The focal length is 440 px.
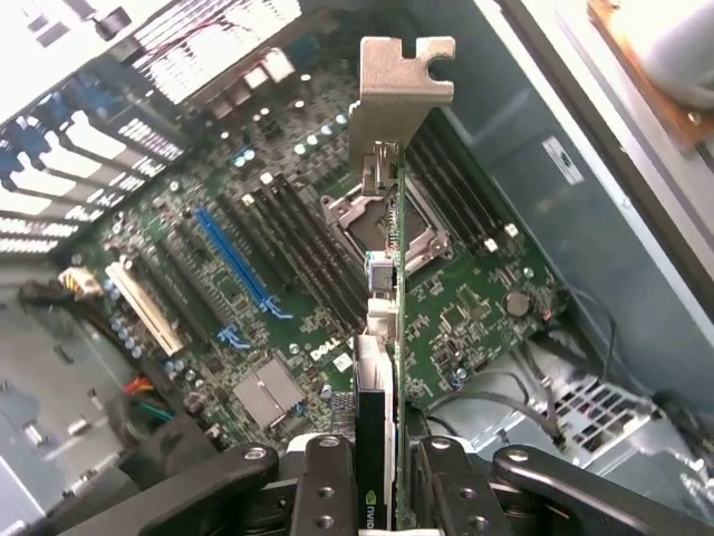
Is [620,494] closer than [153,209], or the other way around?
[620,494]

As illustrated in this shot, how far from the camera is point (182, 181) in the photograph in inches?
14.11

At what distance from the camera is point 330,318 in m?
0.362

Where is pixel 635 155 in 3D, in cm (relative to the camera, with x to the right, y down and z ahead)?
(24.9, -10.5, 38.7)

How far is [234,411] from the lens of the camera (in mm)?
363

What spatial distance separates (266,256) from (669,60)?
0.371 m

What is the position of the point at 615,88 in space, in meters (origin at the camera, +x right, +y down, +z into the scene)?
(0.231, -0.164, 0.387)

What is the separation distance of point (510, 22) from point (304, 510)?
0.229 m

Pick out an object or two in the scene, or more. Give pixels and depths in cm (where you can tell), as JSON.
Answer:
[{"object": "gpu", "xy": [383, 278]}, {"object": "motherboard", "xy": [456, 324], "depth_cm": 36.6}]

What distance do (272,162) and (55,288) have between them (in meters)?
0.187

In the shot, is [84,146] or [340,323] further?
[340,323]

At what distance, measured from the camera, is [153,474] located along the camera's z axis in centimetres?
26.5

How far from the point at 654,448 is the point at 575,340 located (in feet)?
0.368

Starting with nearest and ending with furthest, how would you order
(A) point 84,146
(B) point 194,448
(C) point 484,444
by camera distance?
(A) point 84,146
(C) point 484,444
(B) point 194,448

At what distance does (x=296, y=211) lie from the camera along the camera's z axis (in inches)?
14.11

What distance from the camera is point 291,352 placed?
0.361m

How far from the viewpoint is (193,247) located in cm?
35.3

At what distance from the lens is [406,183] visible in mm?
361
